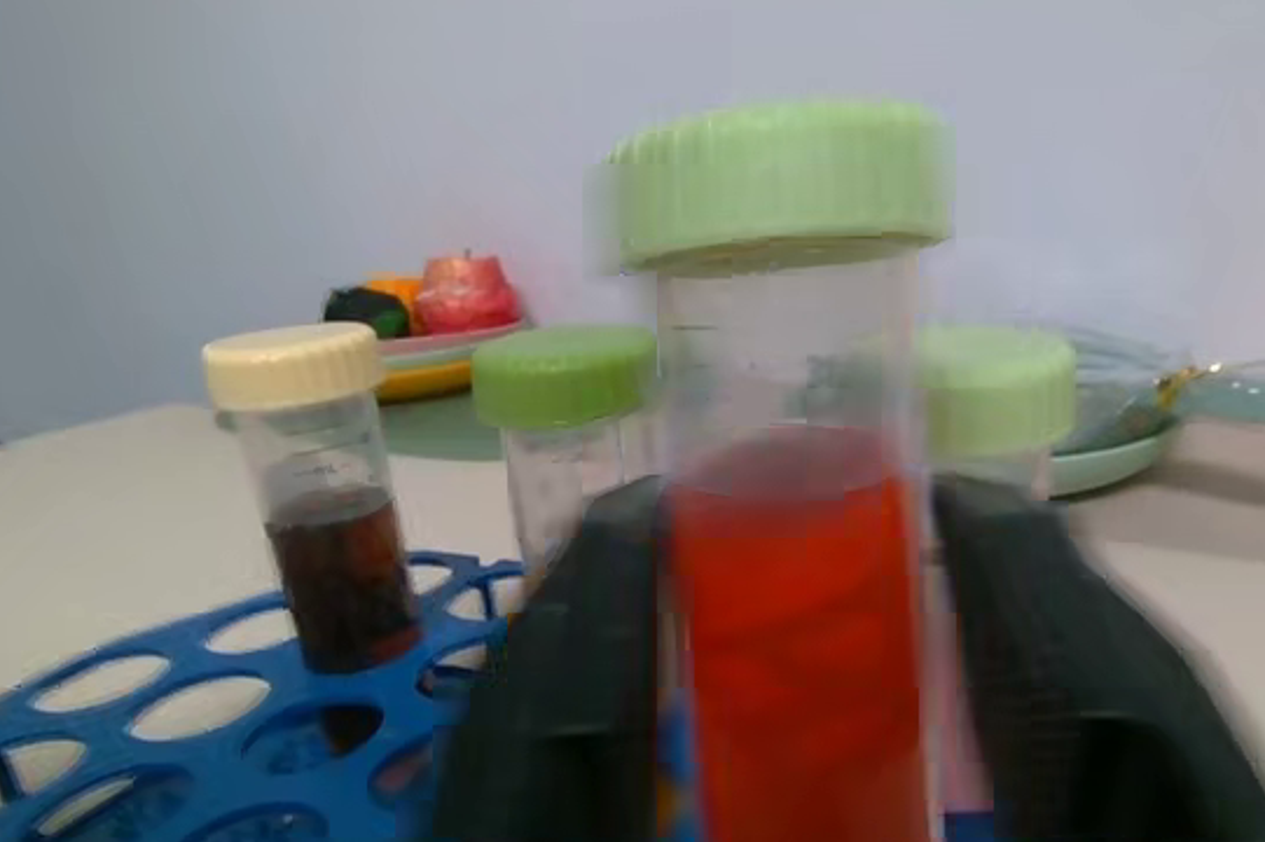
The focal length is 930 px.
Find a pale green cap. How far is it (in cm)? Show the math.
Location: (744, 178)
Endpoints: (775, 103), (783, 240)
Apparent span = √((783 − 775)² + (240 − 103)²) = 137 px
Actual span ≈ 1.1 cm
Depth = focal length × actual span / apparent span = 930 × 1.1 / 137 = 7.5 cm
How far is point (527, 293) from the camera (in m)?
0.748
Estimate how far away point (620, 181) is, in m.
0.087
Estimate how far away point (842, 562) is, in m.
0.098
